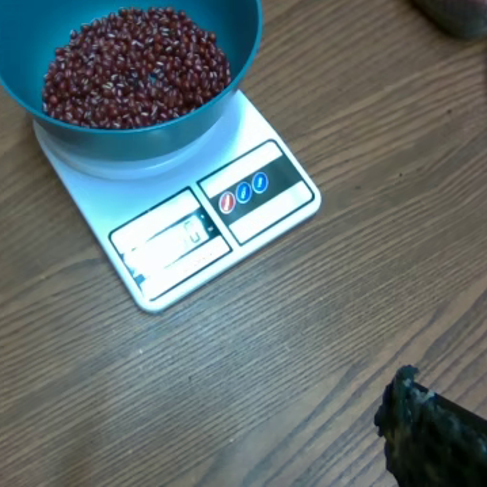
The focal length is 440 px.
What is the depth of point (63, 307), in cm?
30.7
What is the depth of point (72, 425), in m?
0.28
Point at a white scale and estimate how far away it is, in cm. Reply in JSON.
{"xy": [185, 210], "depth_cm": 30.8}
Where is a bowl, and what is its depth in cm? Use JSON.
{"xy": [29, 23], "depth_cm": 29.4}
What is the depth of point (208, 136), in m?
0.32
